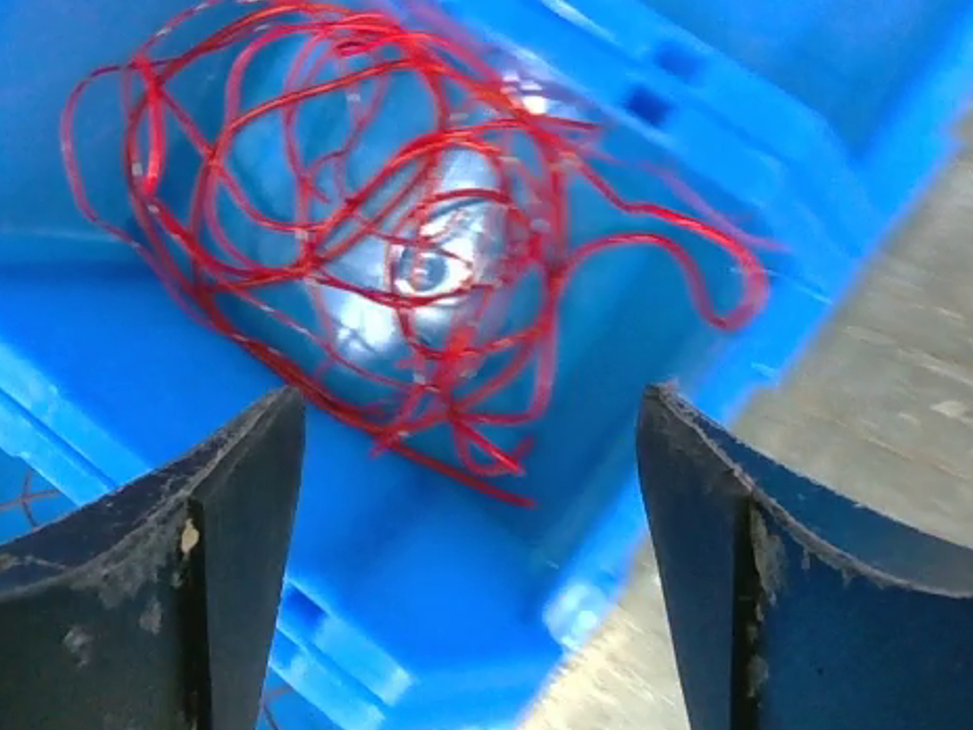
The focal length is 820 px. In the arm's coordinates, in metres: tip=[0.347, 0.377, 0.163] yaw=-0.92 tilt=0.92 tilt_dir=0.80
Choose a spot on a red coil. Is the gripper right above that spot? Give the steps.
Red coil: pixel (350, 57)
Going straight down, the gripper lands at: (548, 371)
Gap right in the image ≈ -0.070 m
Gap up in the image ≈ 0.115 m
Image right, in the arm's axes = (cos(yaw), sin(yaw)) = (cos(-0.92), sin(-0.92)) = (0.606, -0.796)
Image up, in the arm's axes = (-sin(yaw), cos(yaw)) = (0.796, 0.606)
Move = gap right × image right + gap up × image up = -0.070 × (0.606, -0.796) + 0.115 × (0.796, 0.606) = (0.049, 0.125) m
Target = tip + move = (0.347, 0.377) + (0.049, 0.125) = (0.396, 0.502) m
Length of the move = √(0.049² + 0.125²) = 0.134 m
Lined up (within 0.02 m)? 0.134 ≥ 0.02, so no
